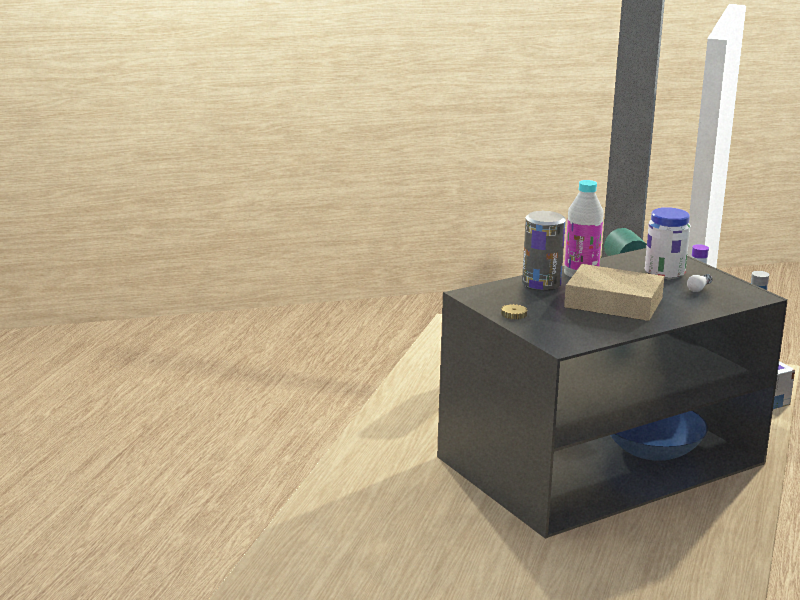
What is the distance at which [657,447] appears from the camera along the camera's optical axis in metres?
2.361

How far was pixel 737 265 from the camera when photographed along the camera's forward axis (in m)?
5.347

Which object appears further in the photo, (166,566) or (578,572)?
(166,566)

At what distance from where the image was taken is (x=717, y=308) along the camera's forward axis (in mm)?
2273

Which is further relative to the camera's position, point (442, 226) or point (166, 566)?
point (442, 226)

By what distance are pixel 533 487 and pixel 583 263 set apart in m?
0.413

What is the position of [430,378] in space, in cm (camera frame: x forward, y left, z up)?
(272.7, -6.0, -15.3)

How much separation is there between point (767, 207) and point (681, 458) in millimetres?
3057

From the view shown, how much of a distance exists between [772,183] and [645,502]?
3219 millimetres

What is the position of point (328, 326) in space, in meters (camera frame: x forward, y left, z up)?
(4.727, 0.242, -0.090)

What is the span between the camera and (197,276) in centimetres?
476.3

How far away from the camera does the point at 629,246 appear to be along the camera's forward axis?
2.620 meters

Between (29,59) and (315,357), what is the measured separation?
4.242 ft

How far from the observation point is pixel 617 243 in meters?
2.641

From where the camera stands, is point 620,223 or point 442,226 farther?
point 442,226

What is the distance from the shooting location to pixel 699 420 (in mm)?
2466

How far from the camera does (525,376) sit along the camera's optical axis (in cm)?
215.4
